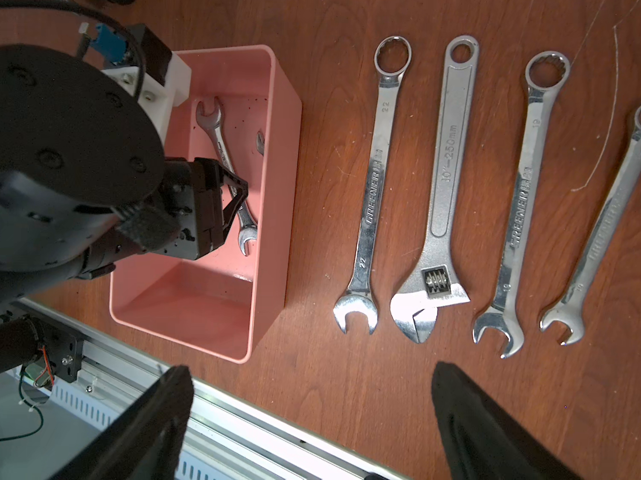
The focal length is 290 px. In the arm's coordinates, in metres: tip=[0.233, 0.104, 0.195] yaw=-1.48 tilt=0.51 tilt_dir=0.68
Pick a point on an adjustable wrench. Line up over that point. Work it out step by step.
Adjustable wrench: pixel (431, 289)
Spot straight below the gripper: (379, 269)
Error right in the image ≈ 0.047 m
Error up in the image ≈ -0.011 m
Image right, in the arm's axes = (cos(yaw), sin(yaw)) = (cos(-1.48), sin(-1.48)) = (0.091, -0.996)
Image up, in the arm's axes = (-sin(yaw), cos(yaw)) = (0.996, 0.091)
Move = error right * image right + error up * image up = 0.047 * (0.091, -0.996) + (-0.011) * (0.996, 0.091) = (-0.007, -0.048) m
Goal = tip + move = (0.233, 0.104) + (-0.007, -0.048) = (0.226, 0.056) m
Distance to move = sqrt((-0.007)^2 + (-0.048)^2) = 0.049 m
Lined up already (within 0.02 m)? 0.049 >= 0.02, so no
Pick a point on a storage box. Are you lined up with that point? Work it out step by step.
Storage box: pixel (209, 303)
Spot straight below the gripper: (379, 269)
Error right in the image ≈ -0.185 m
Error up in the image ≈ -0.045 m
Image right, in the arm's axes = (cos(yaw), sin(yaw)) = (cos(-1.48), sin(-1.48)) = (0.091, -0.996)
Image up, in the arm's axes = (-sin(yaw), cos(yaw)) = (0.996, 0.091)
Move = error right * image right + error up * image up = -0.185 * (0.091, -0.996) + (-0.045) * (0.996, 0.091) = (-0.062, 0.180) m
Goal = tip + move = (0.233, 0.104) + (-0.062, 0.180) = (0.171, 0.284) m
Distance to move = sqrt((-0.062)^2 + 0.180^2) = 0.190 m
Lined up (within 0.02 m)? 0.190 >= 0.02, so no
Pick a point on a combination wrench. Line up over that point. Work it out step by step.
Combination wrench: pixel (209, 122)
Spot straight below the gripper: (379, 269)
Error right in the image ≈ -0.186 m
Error up in the image ≈ 0.143 m
Image right, in the arm's axes = (cos(yaw), sin(yaw)) = (cos(-1.48), sin(-1.48)) = (0.091, -0.996)
Image up, in the arm's axes = (-sin(yaw), cos(yaw)) = (0.996, 0.091)
Move = error right * image right + error up * image up = -0.186 * (0.091, -0.996) + 0.143 * (0.996, 0.091) = (0.126, 0.198) m
Goal = tip + move = (0.233, 0.104) + (0.126, 0.198) = (0.359, 0.302) m
Distance to move = sqrt(0.126^2 + 0.198^2) = 0.235 m
Lined up already (within 0.02 m)? 0.235 >= 0.02, so no
